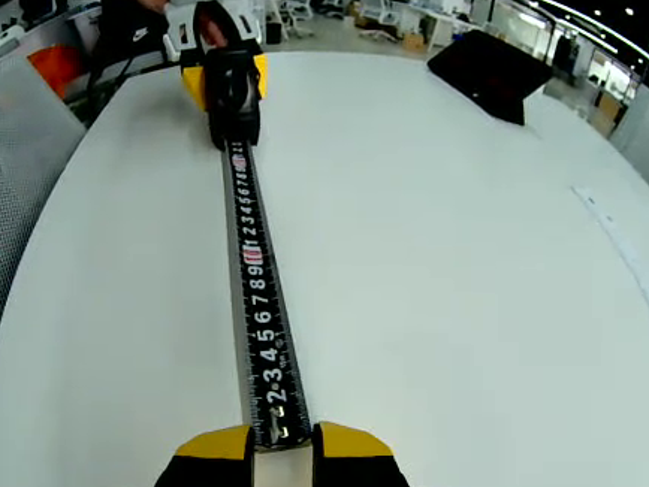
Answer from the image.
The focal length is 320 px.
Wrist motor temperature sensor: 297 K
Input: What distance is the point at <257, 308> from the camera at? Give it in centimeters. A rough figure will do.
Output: 15
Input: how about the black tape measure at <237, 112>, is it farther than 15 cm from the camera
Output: yes
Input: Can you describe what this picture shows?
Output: A black tape measure is stretched out over a white table between a gripper with black and yellow fingers and another similar device, with an office-like room in the background.
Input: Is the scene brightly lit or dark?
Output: Brightly lit
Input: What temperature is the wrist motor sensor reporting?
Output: 297 K
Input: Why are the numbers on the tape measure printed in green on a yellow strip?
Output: They aren't; the strip is black with mostly white numbers.
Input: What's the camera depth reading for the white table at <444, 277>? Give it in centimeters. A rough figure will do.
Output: 19
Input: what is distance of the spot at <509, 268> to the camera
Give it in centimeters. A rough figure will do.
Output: 20
